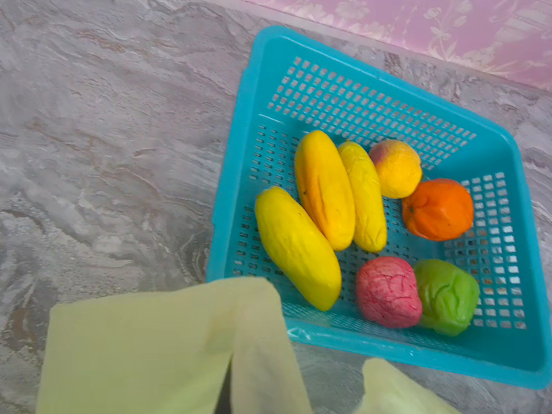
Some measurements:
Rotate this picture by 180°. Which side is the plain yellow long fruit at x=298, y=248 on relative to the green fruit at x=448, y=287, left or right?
Right
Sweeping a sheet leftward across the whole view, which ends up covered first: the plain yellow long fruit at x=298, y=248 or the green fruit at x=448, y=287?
The green fruit
